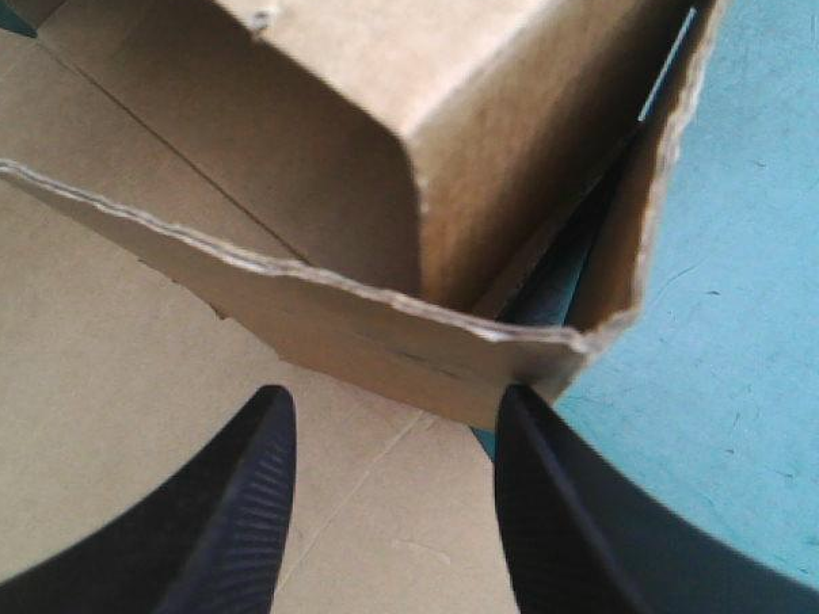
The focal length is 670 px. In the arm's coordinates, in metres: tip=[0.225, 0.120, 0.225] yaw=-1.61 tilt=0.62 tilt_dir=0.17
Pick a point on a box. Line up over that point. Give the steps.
Box: at (513, 86)
Where the gripper would land: (439, 430)
Offset right in the picture ~ 0.021 m
Offset up in the picture ~ 0.050 m
Picture right, in the arm's axes = (cos(yaw), sin(yaw)) = (cos(-1.61), sin(-1.61)) = (-0.039, -0.999)
Picture up, in the arm's axes = (-sin(yaw), cos(yaw)) = (0.999, -0.039)
Move = offset right * picture right + offset up * picture up = 0.021 * (-0.039, -0.999) + 0.050 * (0.999, -0.039) = (0.049, -0.023) m
Goal = tip + move = (0.225, 0.120) + (0.049, -0.023) = (0.274, 0.097) m
Distance to move = sqrt(0.049**2 + (-0.023)**2) = 0.054 m
Lined up already (within 0.02 m)? 0.054 >= 0.02, so no
